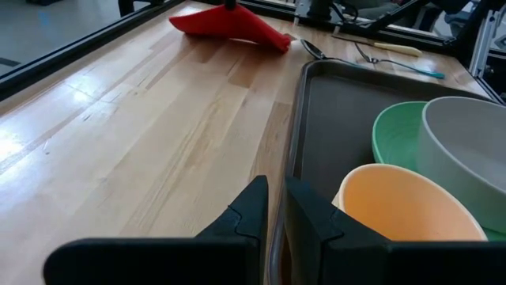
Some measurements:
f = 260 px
Straight-line range from the fingertips to the pale orange round cup: 4.6 inches.
The distance from the fingertips to the green plate located at (398, 122) is 11.7 inches.
